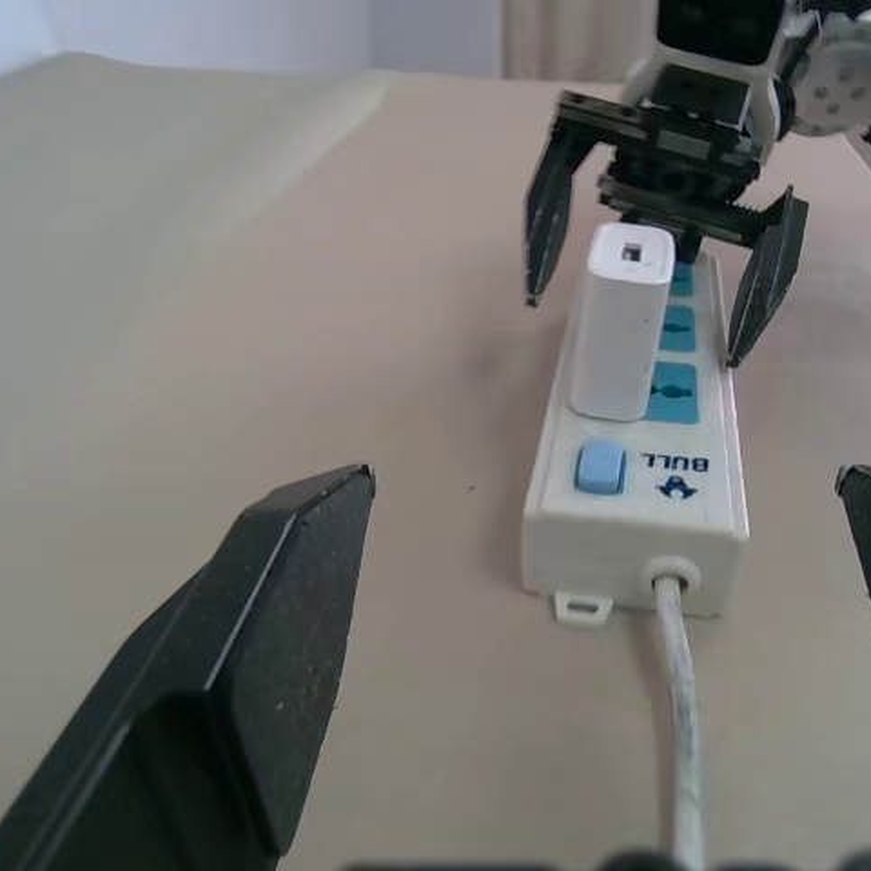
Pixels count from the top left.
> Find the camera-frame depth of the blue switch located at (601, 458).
It's about 18.7 cm away.
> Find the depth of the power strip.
It's about 18.0 cm away.
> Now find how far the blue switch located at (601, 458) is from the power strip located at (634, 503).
Close to 1.5 cm.
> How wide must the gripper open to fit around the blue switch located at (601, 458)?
It's about 1.2 cm across.
